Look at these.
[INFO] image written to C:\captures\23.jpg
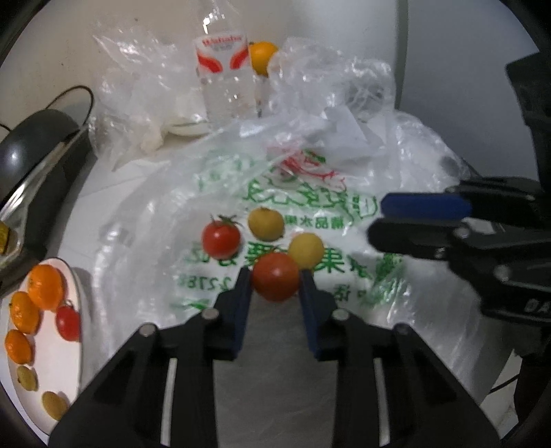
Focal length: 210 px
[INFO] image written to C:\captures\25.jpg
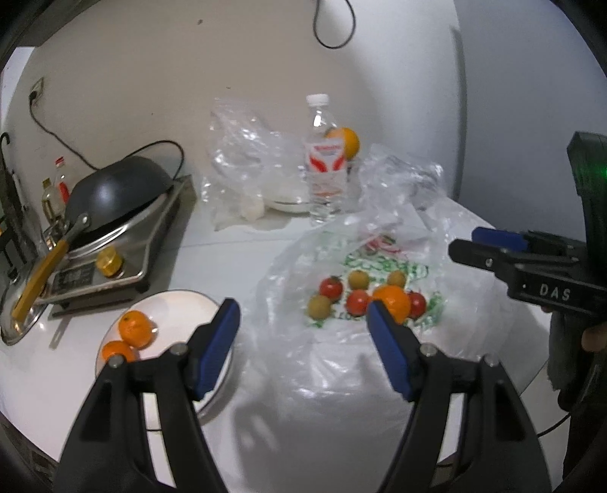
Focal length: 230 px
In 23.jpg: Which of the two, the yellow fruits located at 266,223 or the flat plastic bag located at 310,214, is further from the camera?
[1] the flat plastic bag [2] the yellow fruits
[1]
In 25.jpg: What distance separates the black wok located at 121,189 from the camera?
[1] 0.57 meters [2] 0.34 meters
[2]
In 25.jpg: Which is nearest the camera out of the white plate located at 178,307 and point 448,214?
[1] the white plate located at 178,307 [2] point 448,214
[1]
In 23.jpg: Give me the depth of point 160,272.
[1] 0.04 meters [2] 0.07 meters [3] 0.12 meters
[3]
